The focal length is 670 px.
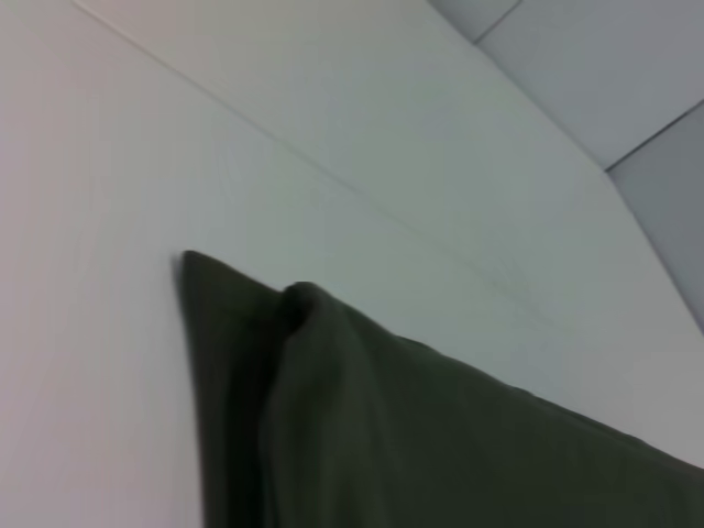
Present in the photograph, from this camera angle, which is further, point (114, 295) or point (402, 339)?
point (402, 339)

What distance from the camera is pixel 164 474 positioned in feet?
0.635

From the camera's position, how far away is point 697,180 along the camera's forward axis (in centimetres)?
107.3

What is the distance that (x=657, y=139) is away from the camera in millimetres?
1144

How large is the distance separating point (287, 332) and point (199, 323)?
42 mm

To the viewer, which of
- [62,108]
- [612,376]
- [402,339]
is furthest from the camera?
[612,376]

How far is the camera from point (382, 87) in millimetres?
568

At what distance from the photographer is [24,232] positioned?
0.209 m

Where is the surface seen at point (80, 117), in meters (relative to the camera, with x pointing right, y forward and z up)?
(-0.102, 0.262, 0.059)

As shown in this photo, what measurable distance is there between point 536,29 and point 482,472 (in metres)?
0.835

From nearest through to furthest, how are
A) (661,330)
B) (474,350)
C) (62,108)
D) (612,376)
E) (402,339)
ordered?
(62,108) < (402,339) < (474,350) < (612,376) < (661,330)

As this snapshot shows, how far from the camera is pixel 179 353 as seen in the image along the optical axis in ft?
0.736

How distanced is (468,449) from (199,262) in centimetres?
15.5

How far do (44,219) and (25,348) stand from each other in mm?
50

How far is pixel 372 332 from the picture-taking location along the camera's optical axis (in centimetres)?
31.4

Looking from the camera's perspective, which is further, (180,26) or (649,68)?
(649,68)

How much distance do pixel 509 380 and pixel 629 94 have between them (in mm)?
843

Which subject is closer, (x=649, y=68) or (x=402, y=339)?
(x=402, y=339)

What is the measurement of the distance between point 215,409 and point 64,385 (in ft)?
0.166

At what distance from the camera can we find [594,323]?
0.608 metres

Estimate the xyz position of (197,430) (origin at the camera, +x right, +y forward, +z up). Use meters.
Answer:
(-0.046, 0.211, -0.051)

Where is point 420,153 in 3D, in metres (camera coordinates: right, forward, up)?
(0.061, 0.540, 0.093)

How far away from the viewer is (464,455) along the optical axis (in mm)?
311
